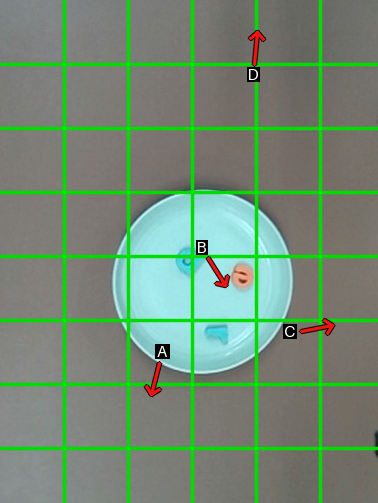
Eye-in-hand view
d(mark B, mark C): 141mm.
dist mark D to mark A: 429mm.
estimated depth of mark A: 576mm.
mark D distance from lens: 586mm.
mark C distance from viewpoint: 610mm.
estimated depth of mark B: 581mm.
